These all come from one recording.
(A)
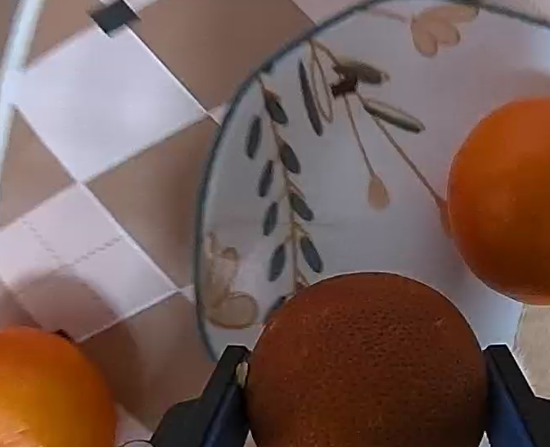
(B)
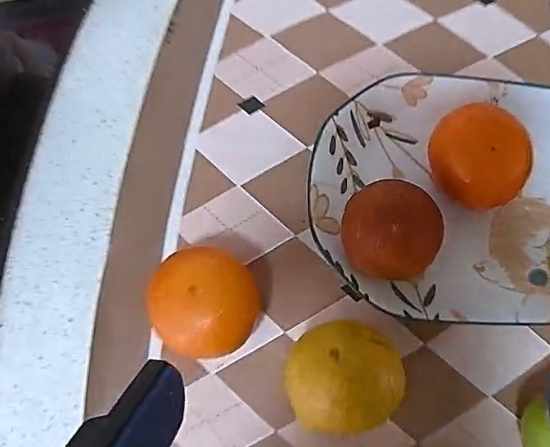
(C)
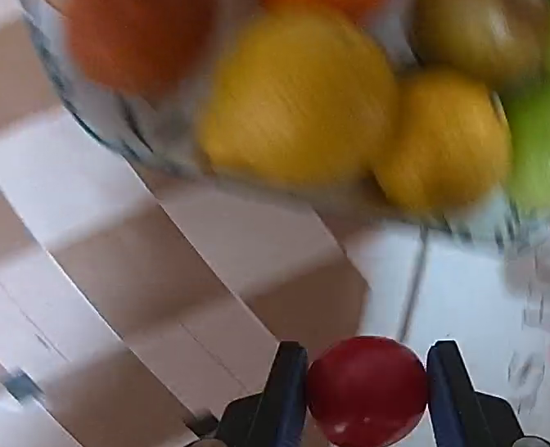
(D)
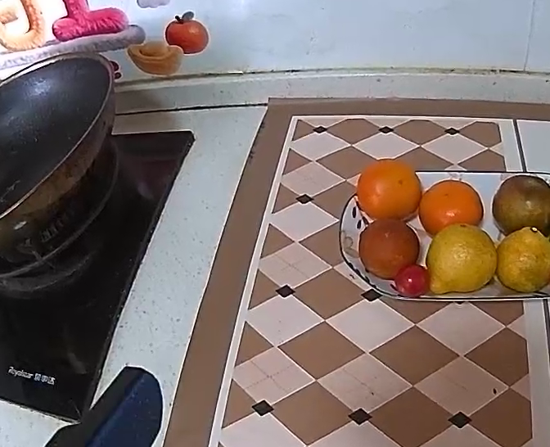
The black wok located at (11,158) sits 606 millimeters from the camera.
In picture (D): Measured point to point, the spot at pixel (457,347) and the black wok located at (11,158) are 584 millimeters apart.
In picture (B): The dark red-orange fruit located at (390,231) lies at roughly 243 millimeters from the camera.
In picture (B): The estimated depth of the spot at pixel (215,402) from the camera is 288 millimeters.
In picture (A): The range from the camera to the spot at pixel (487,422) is 94 millimeters.
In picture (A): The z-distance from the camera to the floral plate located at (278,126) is 146 millimeters.
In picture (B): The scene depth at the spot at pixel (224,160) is 333 millimeters.
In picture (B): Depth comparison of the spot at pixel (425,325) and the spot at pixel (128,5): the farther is the spot at pixel (128,5).
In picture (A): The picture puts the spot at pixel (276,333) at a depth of 101 millimeters.
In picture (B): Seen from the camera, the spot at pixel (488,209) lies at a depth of 291 millimeters.
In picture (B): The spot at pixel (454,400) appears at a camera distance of 268 millimeters.
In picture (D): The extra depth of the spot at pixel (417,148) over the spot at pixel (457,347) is 166 millimeters.
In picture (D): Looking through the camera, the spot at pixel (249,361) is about 443 millimeters away.
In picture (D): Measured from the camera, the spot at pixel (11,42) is 687 millimeters away.
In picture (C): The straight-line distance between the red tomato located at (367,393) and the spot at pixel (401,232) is 134 millimeters.
